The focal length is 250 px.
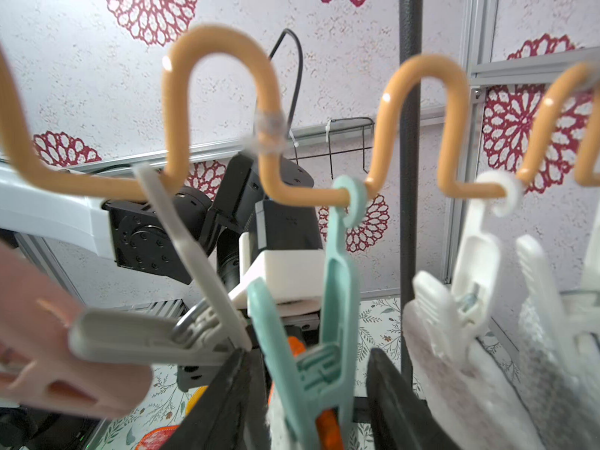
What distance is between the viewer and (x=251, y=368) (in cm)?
8.9

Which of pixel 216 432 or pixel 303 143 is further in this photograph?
pixel 303 143

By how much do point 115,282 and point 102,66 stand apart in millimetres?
505

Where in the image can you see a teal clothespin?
[336, 311]

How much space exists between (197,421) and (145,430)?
521 mm

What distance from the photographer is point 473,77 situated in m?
0.44

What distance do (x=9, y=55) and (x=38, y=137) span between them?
14.0cm

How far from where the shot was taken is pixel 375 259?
2.134ft

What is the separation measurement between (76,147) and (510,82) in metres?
0.82

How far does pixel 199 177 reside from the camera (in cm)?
57.6

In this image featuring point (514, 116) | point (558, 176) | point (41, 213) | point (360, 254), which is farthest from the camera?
point (360, 254)

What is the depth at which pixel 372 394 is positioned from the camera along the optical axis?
0.285 feet

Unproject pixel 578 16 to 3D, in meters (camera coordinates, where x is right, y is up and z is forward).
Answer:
(0.328, 0.229, 0.281)

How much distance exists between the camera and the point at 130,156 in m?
0.55

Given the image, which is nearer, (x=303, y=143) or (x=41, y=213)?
(x=41, y=213)

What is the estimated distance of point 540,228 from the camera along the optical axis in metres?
0.37

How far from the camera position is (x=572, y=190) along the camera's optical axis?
12.47 inches

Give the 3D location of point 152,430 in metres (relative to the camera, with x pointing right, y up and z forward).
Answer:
(-0.248, -0.321, 0.435)
